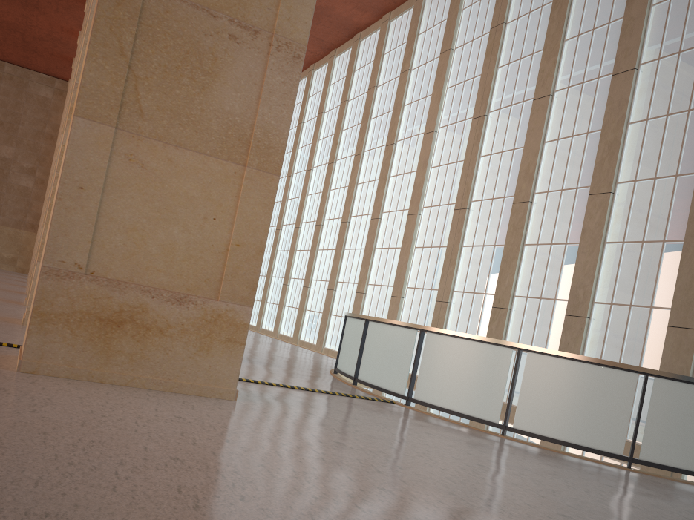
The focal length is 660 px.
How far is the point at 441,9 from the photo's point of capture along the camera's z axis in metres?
29.7

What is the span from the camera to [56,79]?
5798cm

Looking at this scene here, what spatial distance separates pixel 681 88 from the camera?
17246mm

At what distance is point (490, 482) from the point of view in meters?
7.65

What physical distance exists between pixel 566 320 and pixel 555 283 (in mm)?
1381

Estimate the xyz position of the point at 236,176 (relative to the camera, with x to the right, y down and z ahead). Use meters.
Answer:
(-1.66, -1.26, 9.96)

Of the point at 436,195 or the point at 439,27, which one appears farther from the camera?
the point at 439,27

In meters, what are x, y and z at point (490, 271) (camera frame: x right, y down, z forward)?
(4.88, 0.39, 22.38)

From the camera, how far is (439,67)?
2835 cm

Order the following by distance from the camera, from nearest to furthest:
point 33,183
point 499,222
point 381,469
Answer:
point 381,469 → point 499,222 → point 33,183

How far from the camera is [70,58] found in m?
52.2

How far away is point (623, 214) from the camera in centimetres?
1791

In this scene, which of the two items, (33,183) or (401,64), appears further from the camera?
(33,183)

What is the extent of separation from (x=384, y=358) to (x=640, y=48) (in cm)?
1147

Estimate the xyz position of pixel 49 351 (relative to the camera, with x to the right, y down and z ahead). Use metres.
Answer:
(-4.04, 1.24, 8.79)

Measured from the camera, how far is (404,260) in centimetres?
2732

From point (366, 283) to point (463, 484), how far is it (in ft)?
74.8

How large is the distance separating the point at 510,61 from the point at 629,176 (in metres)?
8.02

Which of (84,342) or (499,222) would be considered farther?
(499,222)

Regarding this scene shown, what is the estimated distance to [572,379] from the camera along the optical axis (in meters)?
11.7

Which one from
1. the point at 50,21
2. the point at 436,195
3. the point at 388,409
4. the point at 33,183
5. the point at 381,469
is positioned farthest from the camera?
the point at 33,183

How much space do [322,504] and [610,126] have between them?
54.5ft

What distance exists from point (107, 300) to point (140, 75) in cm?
319
